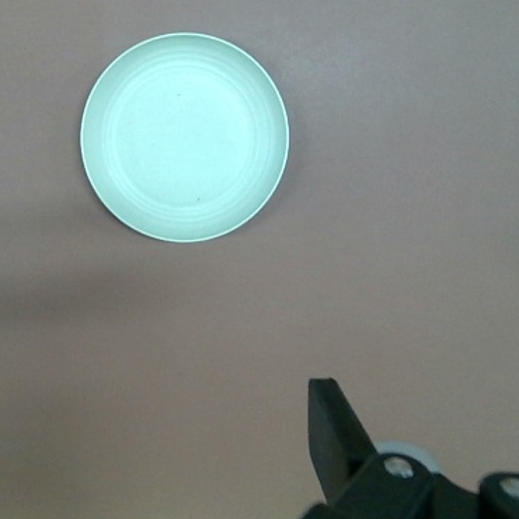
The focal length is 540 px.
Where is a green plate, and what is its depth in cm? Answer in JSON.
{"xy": [185, 133], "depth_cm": 60.8}
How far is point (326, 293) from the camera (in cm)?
63.0
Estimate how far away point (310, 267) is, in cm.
62.7
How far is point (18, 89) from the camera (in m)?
0.607
